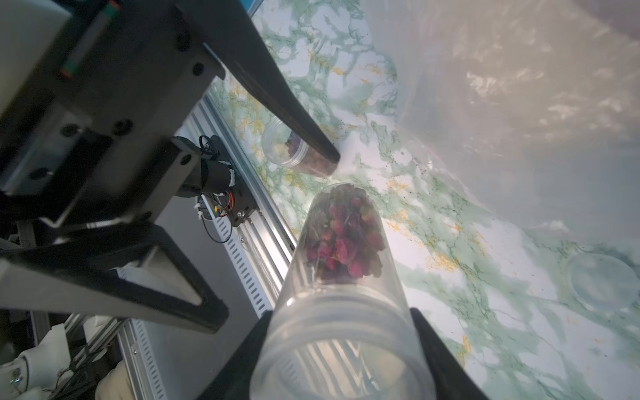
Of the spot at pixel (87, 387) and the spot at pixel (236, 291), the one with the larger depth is the spot at pixel (87, 387).
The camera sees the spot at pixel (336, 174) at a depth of 14.9 inches.
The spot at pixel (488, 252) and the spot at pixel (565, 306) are 3.7 inches apart.
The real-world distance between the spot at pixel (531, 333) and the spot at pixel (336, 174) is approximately 12.7 inches.
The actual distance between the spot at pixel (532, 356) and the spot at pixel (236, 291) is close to 18.1 inches.
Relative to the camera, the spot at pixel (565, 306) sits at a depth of 10.3 inches.
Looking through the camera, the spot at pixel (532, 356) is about 10.6 inches away.
